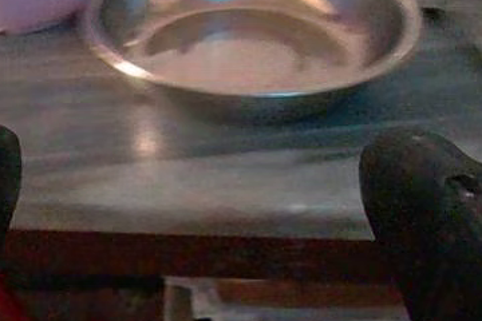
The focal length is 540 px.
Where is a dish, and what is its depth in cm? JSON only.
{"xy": [253, 31], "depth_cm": 27.2}
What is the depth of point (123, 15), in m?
0.261
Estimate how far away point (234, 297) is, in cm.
64.8
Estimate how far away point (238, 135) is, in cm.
21.7
